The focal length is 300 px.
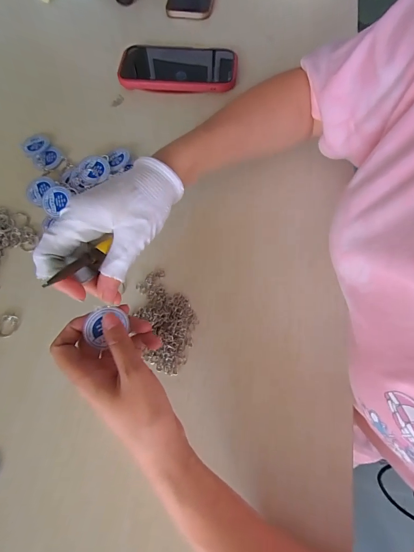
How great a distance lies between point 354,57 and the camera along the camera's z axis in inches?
10.09

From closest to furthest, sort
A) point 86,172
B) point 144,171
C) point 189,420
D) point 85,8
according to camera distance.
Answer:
point 144,171, point 189,420, point 86,172, point 85,8

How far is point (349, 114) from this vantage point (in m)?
0.285

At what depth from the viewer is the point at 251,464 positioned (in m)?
0.278

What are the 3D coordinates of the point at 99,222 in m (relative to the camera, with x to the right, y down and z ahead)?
(-0.081, -0.040, 0.226)

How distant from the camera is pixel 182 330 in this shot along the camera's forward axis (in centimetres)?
31.5

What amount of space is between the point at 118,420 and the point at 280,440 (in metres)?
0.172

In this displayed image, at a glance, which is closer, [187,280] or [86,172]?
[187,280]

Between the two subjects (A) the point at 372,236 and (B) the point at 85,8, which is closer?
(A) the point at 372,236

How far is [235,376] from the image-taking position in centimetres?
32.1

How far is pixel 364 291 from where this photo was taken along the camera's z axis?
241mm

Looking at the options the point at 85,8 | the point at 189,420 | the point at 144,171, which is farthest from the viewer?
the point at 85,8

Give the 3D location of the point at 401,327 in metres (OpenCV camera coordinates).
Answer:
(0.132, 0.035, 0.206)

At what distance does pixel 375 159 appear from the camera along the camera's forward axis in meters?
0.237

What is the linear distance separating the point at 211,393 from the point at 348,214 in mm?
211

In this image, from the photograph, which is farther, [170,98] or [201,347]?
[170,98]

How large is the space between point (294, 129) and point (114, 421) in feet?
1.120

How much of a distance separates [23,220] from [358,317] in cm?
38.4

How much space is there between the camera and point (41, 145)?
407mm

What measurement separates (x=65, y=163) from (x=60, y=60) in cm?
27.7

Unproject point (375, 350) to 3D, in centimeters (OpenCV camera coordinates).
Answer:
(12.4, 5.5, 22.4)

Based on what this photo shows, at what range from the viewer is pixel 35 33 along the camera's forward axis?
530mm

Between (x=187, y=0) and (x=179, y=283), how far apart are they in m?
0.598
